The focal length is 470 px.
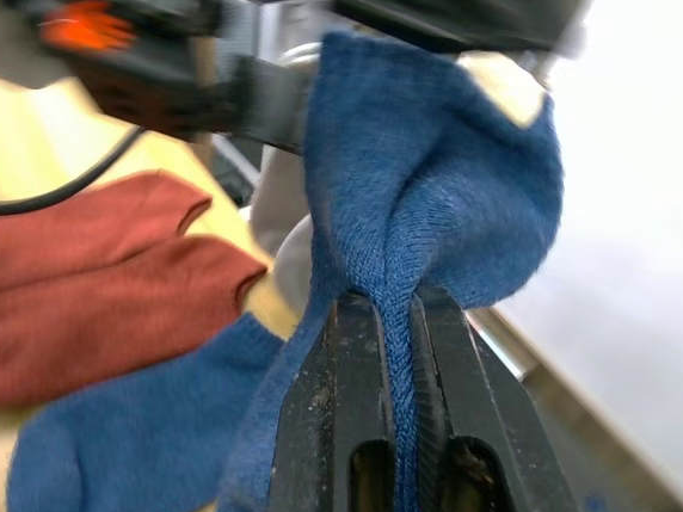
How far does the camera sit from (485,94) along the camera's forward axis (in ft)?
0.346

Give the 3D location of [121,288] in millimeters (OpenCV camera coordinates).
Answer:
(-142, 21, 302)

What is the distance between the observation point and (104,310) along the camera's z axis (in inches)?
11.26

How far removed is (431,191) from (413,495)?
60 millimetres

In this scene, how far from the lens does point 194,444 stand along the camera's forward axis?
252 millimetres

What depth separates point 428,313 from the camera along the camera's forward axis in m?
0.081

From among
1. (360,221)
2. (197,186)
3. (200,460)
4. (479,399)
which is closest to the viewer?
(479,399)

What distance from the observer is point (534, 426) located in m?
0.061

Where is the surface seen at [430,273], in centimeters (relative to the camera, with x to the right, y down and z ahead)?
(1.9, 0.4, 9.9)

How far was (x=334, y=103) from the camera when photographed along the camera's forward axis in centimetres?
10.1

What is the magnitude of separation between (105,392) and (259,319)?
10.3 centimetres

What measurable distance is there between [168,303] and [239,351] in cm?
5.8

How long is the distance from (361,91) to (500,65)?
3.7 centimetres

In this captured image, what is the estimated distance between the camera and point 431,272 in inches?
3.91

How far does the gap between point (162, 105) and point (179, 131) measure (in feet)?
0.036

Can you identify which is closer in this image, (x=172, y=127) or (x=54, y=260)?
(x=172, y=127)

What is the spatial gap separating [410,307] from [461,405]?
0.083 ft

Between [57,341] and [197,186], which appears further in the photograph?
[197,186]

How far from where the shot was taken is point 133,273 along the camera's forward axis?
31.4 cm

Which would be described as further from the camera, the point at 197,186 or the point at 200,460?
the point at 197,186

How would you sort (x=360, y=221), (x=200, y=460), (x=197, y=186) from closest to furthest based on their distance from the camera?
1. (x=360, y=221)
2. (x=200, y=460)
3. (x=197, y=186)

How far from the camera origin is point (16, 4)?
102mm

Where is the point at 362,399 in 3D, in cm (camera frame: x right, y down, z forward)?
(0.3, 2.0, 6.4)
